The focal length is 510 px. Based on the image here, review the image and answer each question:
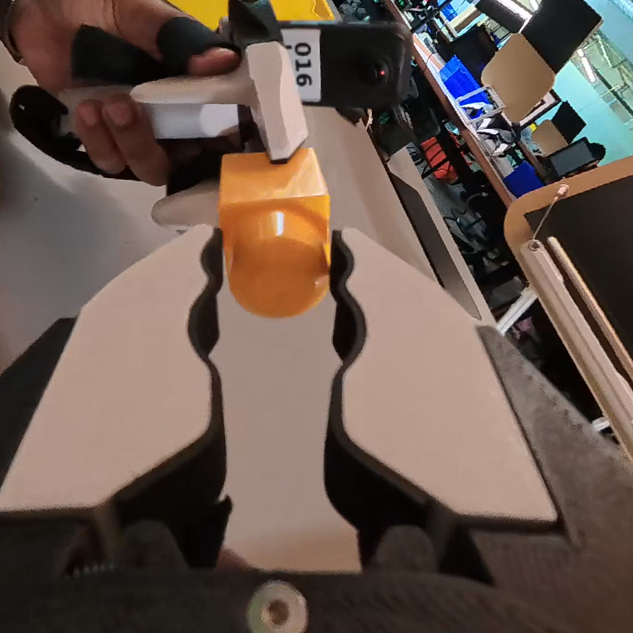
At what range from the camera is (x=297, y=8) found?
0.521 meters

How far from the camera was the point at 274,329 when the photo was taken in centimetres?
36.4

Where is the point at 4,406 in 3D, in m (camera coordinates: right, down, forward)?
(-0.047, 0.013, 0.075)

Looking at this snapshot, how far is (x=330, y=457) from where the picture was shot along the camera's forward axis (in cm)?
8.0

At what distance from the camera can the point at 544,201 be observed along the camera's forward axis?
569 mm

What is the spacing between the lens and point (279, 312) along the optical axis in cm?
14.1

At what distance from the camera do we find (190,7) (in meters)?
0.489

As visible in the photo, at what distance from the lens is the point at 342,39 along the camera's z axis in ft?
0.854

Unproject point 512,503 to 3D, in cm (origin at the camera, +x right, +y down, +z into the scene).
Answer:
(2.5, 2.3, 7.1)

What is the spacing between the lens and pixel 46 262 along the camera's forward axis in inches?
9.53

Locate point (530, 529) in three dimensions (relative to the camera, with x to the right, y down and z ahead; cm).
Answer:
(2.6, 2.5, 6.9)

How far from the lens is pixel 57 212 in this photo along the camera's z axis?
10.24 inches

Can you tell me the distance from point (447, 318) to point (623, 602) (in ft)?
0.161
